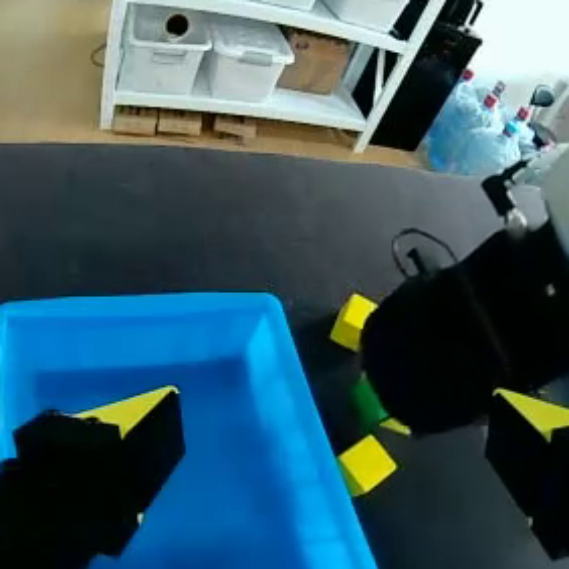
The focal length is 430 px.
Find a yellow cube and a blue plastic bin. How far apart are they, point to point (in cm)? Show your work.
Yellow cube: pixel (348, 327), depth: about 32.1 cm
Blue plastic bin: pixel (267, 565), depth: about 20.1 cm
Difference across the image: about 14.1 cm
Depth difference = 32.1 - 20.1 = 12.0 cm
Straight-line distance = sqrt(difference across the image^2 + depth difference^2) = sqrt(14.1^2 + 12.0^2) = 18.5 cm
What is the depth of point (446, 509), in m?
0.267
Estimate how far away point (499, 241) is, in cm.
17.1
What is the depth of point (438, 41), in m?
1.615
